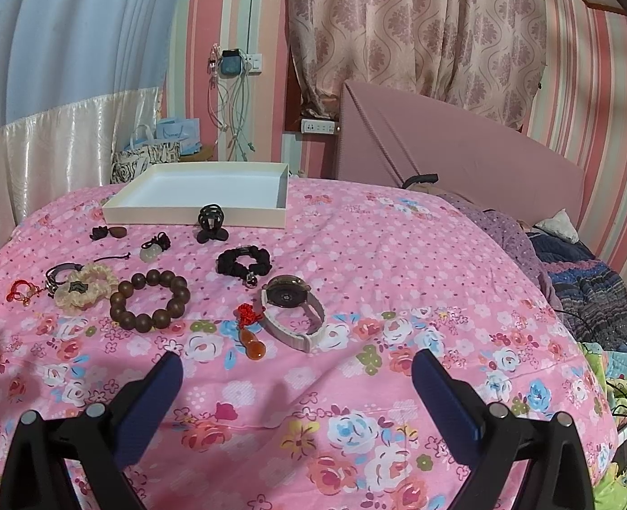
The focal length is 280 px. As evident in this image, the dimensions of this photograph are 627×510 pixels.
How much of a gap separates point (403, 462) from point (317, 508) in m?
0.074

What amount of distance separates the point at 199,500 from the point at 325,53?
1.315 meters

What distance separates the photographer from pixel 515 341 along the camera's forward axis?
269 mm

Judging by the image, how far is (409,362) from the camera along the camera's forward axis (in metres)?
0.237

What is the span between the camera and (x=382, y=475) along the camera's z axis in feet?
0.492

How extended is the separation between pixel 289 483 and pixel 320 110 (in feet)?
4.113

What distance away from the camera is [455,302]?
0.323 metres

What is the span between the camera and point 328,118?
3.715 ft

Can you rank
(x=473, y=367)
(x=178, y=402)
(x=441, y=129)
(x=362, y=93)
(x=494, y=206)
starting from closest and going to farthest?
(x=178, y=402)
(x=473, y=367)
(x=362, y=93)
(x=441, y=129)
(x=494, y=206)

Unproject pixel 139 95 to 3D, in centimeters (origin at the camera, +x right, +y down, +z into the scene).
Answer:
(-71.7, -69.3, 86.6)

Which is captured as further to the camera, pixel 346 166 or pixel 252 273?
pixel 346 166

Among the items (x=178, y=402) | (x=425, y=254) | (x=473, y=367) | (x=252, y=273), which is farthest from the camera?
(x=425, y=254)

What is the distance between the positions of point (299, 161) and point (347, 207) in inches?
32.36

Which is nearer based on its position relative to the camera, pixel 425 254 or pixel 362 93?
pixel 425 254

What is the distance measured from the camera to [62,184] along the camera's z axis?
511 millimetres

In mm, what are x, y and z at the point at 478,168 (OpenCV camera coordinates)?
(848, -451, 1200)

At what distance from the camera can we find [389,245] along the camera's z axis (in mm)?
414

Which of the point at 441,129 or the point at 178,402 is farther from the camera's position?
the point at 441,129

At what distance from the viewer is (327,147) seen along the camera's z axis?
121.7 cm

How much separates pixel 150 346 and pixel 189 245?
182mm

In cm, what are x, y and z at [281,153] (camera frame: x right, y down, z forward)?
(-13.9, -46.3, 120.4)

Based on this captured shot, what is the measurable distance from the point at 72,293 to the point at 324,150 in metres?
1.170

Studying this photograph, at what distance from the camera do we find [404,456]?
16.3 centimetres
